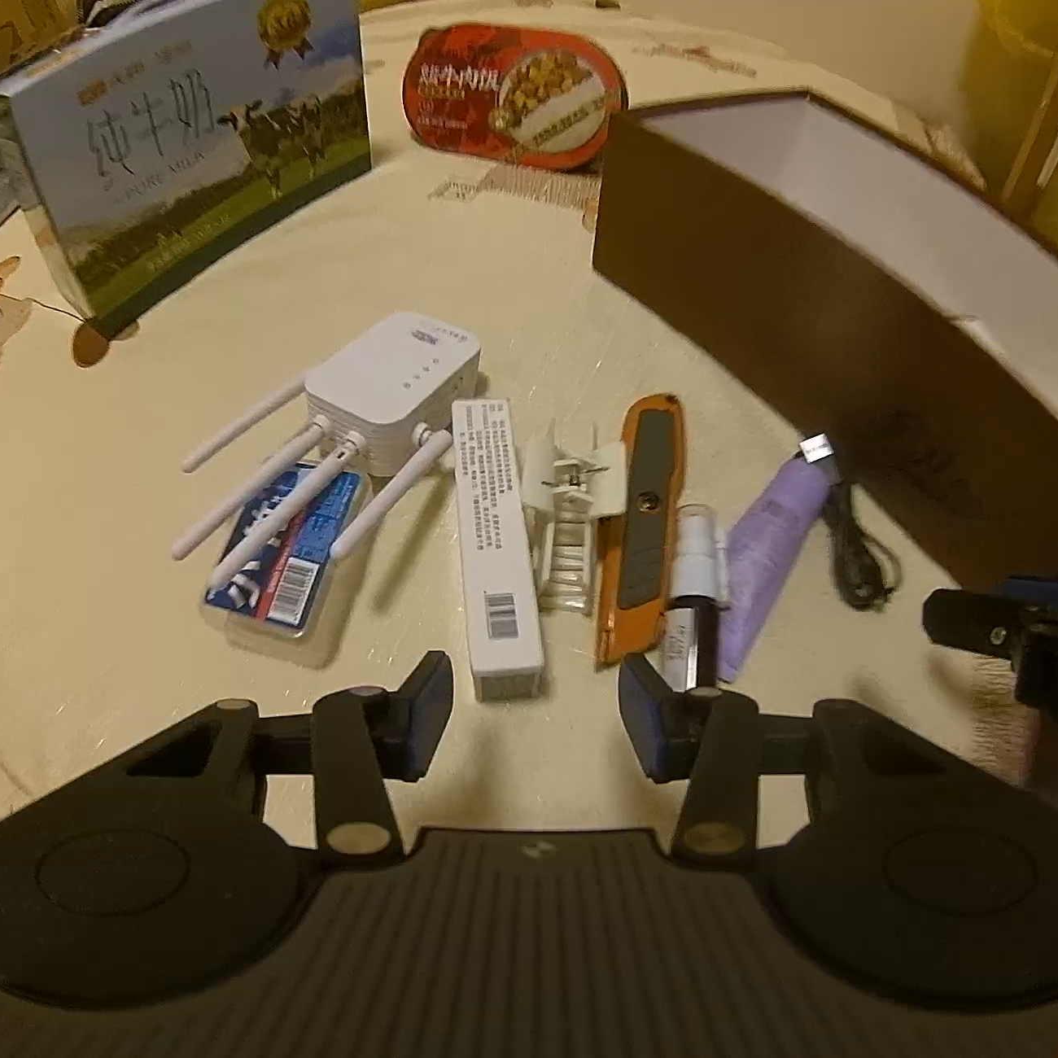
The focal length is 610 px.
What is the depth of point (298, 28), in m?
0.307
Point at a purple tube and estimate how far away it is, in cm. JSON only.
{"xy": [766, 541], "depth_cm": 26.4}
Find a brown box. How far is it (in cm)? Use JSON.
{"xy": [969, 376], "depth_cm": 21.5}
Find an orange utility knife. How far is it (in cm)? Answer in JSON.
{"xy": [635, 541], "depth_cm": 26.4}
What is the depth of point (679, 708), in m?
0.104
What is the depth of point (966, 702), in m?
0.243
